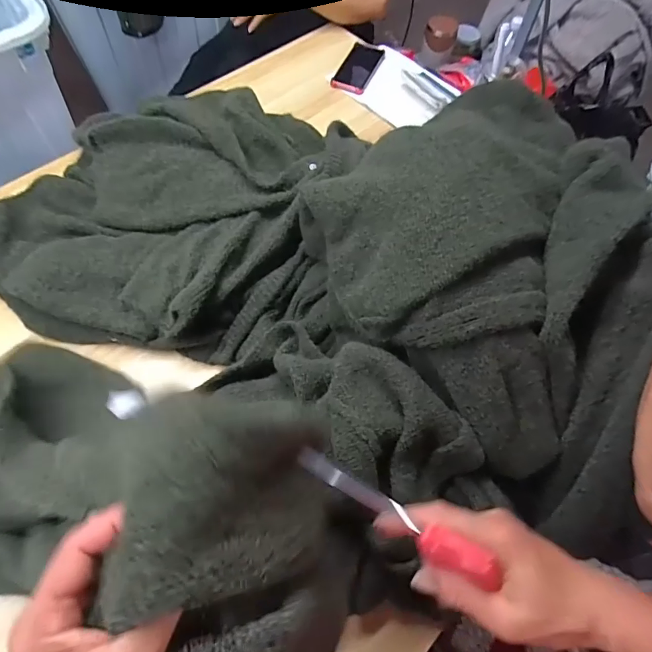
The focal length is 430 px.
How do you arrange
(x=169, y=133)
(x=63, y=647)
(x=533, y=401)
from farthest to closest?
(x=169, y=133) → (x=533, y=401) → (x=63, y=647)

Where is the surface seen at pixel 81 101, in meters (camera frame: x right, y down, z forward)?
(-1.029, -0.943, 1.792)

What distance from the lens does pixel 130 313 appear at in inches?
24.83

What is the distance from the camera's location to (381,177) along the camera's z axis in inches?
20.56

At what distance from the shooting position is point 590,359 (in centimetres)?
49.9

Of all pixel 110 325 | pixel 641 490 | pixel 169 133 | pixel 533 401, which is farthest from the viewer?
pixel 169 133

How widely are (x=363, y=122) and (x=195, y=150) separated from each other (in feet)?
1.196

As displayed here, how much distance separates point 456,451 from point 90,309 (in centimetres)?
54.2

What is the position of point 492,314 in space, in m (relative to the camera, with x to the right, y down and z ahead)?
(0.178, -0.013, 0.455)

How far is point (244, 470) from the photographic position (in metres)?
0.221

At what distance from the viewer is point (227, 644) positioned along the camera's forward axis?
21.4cm

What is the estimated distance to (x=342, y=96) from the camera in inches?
36.70

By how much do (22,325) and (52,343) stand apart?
77 millimetres

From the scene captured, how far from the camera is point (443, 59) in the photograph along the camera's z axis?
4.068 feet

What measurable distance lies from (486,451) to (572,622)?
0.774 ft

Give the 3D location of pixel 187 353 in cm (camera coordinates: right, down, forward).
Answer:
(-21.2, 4.2, 65.2)

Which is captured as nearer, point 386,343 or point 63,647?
point 63,647

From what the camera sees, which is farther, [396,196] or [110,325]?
[110,325]

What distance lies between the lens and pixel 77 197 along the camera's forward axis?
74.1 centimetres

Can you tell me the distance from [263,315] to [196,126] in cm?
37.1

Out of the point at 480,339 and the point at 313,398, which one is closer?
the point at 480,339

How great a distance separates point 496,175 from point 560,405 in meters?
0.280

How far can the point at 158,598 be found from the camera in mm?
199
